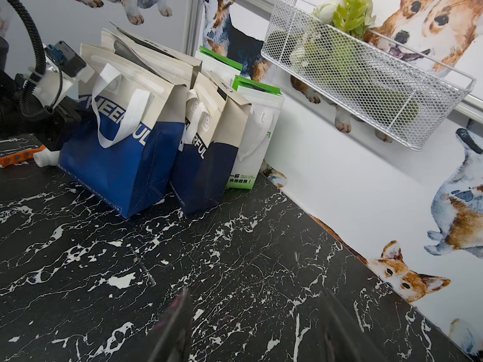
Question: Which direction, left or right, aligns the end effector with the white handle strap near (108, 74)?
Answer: left

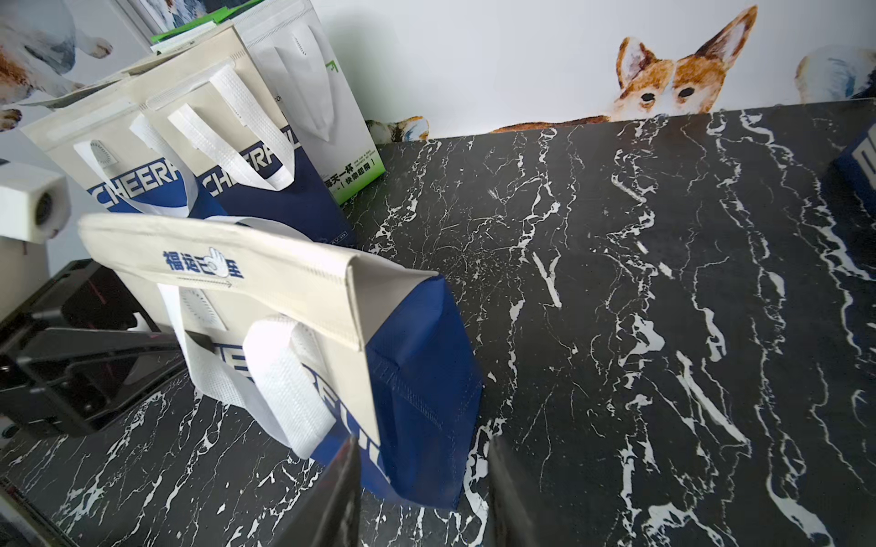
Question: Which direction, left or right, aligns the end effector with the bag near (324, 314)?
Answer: left

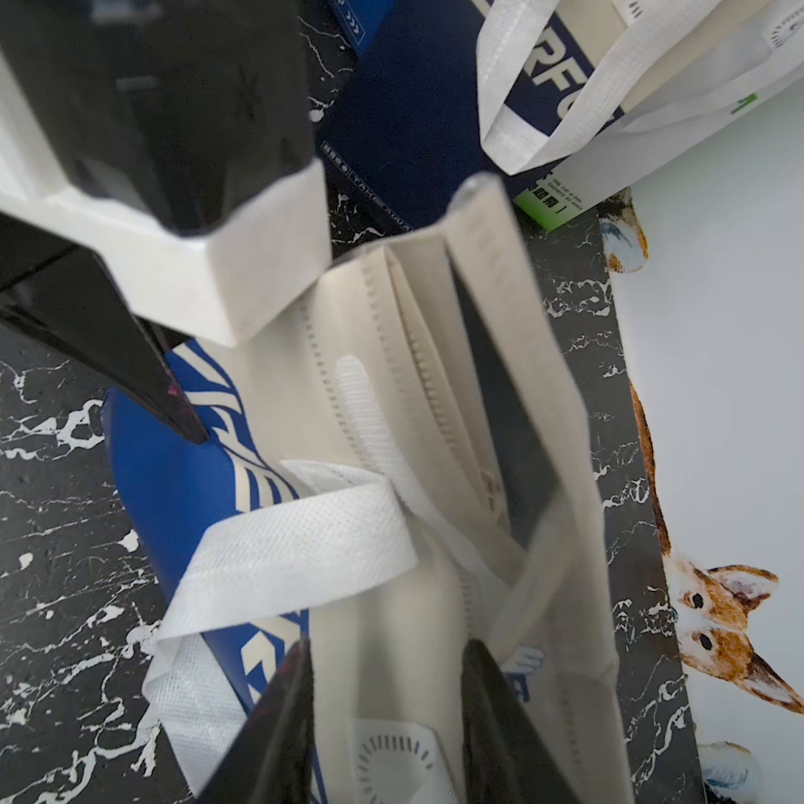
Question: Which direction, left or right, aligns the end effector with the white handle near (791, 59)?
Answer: right

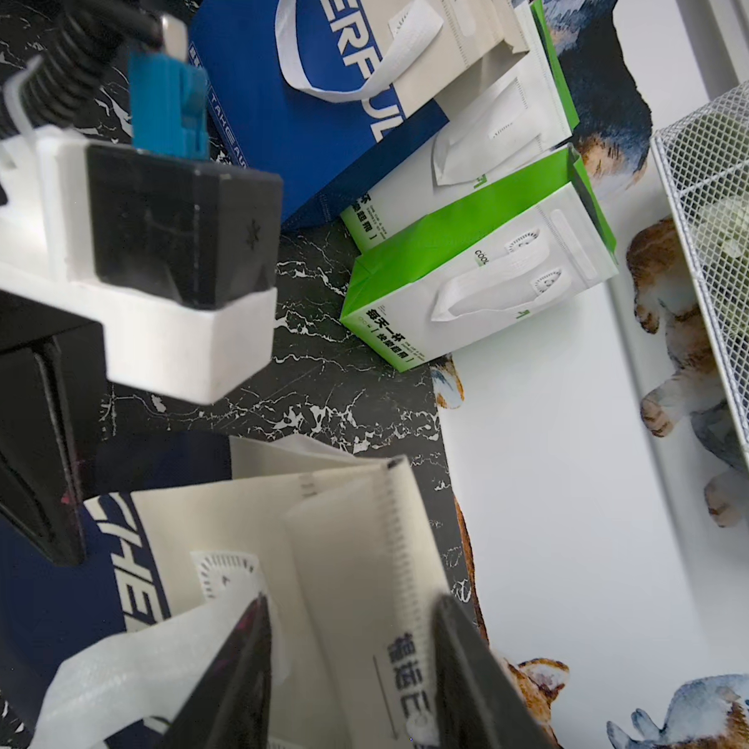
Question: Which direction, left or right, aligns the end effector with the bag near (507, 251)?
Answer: right

